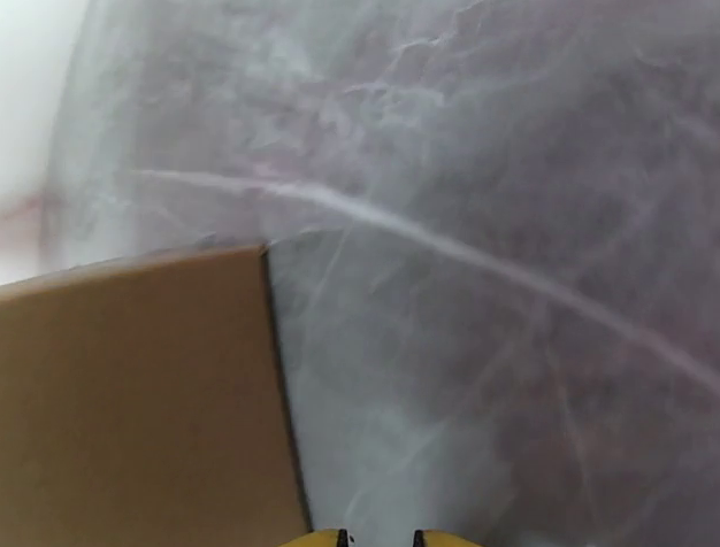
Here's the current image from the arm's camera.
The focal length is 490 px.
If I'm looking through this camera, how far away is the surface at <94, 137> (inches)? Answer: It's 11.0 inches away.
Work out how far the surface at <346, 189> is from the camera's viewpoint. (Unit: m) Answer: Depth: 0.112 meters.
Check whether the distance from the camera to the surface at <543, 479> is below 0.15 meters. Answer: yes
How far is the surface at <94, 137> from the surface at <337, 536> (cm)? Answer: They're about 30.0 centimeters apart.
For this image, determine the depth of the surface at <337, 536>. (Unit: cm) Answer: The surface at <337, 536> sits about 8.0 centimeters away.
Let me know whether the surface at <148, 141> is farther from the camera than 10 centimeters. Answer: yes
